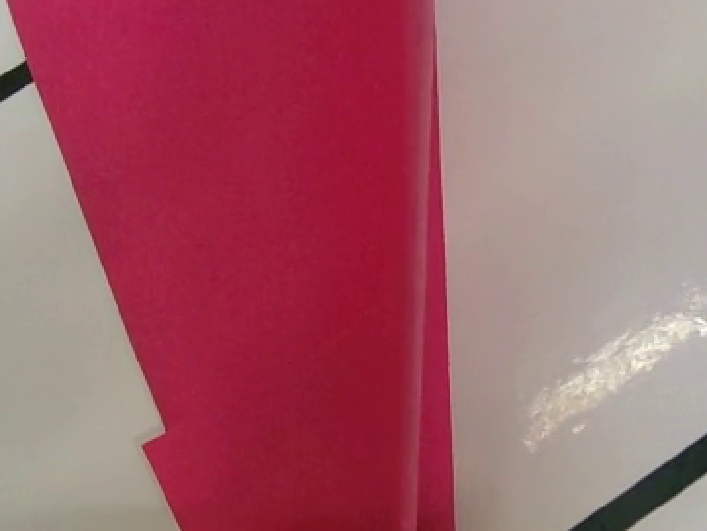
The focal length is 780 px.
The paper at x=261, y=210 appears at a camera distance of 108 millimeters.
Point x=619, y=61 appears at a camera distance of 113 millimeters.
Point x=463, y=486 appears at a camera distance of 99 millimeters.
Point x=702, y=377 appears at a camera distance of 101 millimeters.
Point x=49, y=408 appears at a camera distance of 106 millimeters.
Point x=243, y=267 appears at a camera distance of 106 millimeters.
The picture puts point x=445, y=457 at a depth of 100 millimeters.
